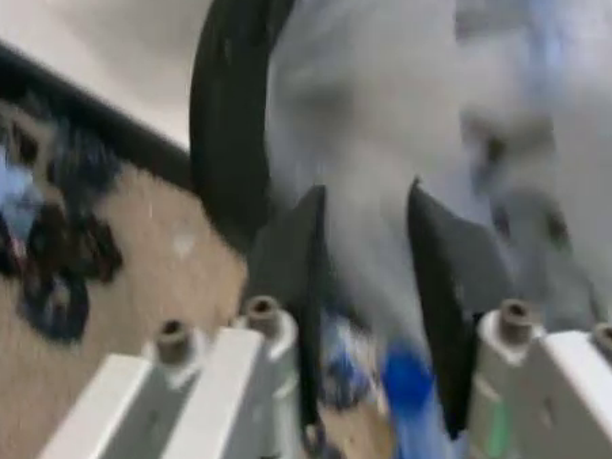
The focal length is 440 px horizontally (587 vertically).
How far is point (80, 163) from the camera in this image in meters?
0.460

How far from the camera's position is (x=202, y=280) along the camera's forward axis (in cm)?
55.5

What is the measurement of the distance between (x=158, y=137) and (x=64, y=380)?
21.4cm

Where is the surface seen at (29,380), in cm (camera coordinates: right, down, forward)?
(-22.5, 9.2, 37.2)

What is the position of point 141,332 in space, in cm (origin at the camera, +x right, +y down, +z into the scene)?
(-16.9, 7.9, 46.6)

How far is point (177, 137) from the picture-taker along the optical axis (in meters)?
0.515

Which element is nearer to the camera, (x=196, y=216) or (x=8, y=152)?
(x=8, y=152)

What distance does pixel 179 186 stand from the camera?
22.29 inches

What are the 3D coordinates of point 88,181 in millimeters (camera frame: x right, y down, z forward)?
(-223, -37, 465)

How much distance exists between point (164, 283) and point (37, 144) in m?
0.162

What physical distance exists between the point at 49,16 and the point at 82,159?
112mm

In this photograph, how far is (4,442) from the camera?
346 millimetres

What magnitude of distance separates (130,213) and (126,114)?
0.270 ft

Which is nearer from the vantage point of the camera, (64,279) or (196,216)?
(64,279)

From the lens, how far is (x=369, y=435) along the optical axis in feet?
2.325

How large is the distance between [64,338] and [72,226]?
0.082 metres

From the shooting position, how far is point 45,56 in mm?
410

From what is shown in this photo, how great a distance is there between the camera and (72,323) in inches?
16.25

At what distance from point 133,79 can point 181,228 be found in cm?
15.6

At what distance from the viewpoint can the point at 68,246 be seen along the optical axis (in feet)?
1.386
